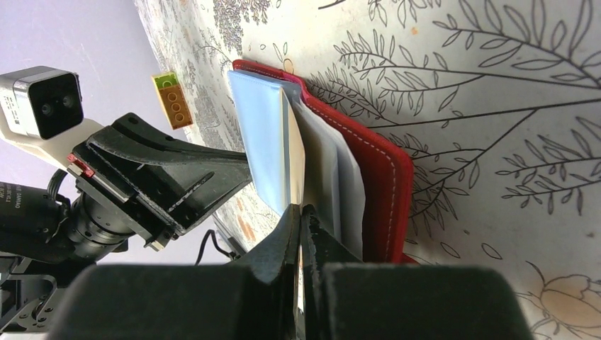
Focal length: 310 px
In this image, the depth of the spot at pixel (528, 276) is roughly 8.2 cm.
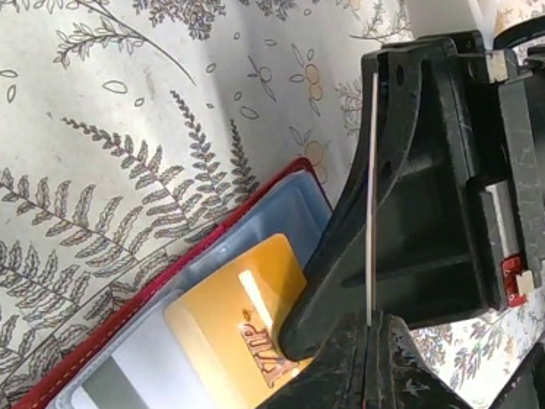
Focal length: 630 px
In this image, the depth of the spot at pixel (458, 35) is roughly 21.5 cm.
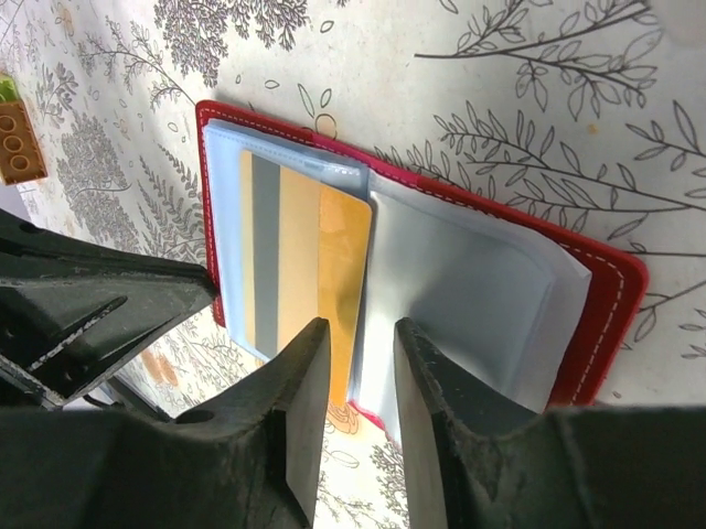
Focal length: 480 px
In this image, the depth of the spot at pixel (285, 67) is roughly 15.1 cm.
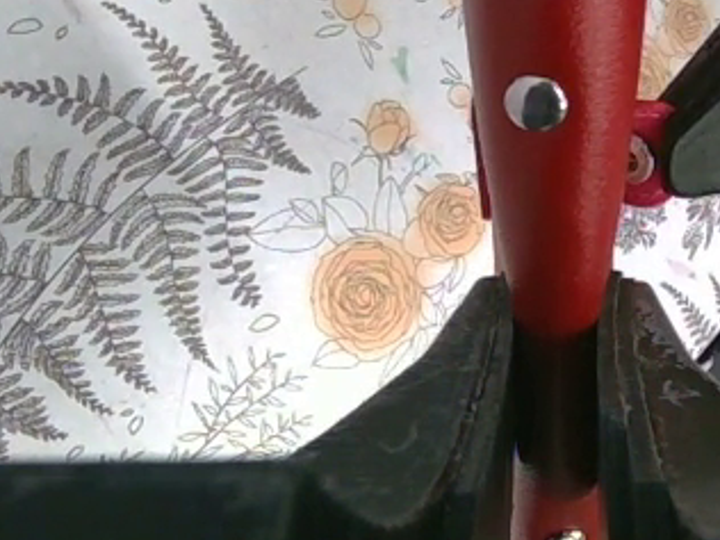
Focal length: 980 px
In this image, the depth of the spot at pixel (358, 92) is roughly 33.5 cm.
